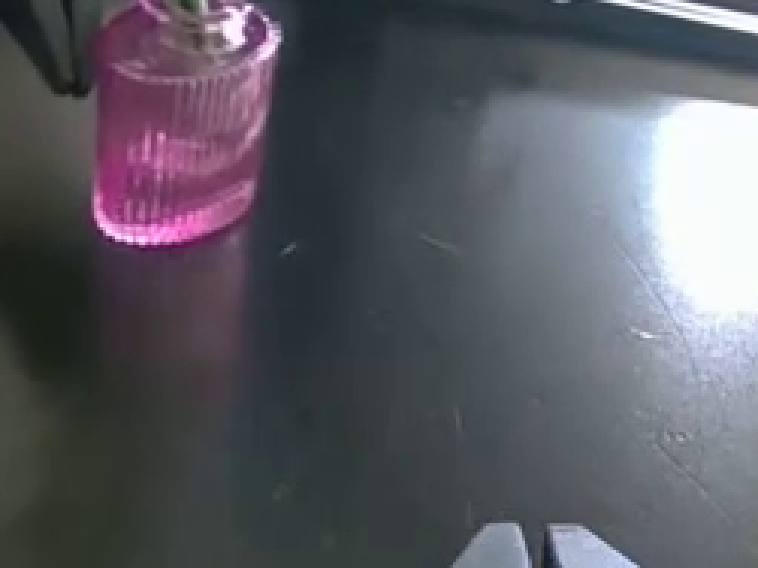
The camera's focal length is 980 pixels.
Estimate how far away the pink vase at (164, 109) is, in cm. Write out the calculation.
Physical size: about 5.6 cm
Edge pixels: (96, 108), (268, 112)
Size in pixels = sqrt((268 - 96)^2 + (112 - 108)^2) = 172 px
Distance = focal length * physical size / size in pixels = 980 * 5.6 / 172 = 31.9 cm
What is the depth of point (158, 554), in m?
0.27
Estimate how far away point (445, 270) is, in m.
0.38
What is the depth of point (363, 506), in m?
0.29
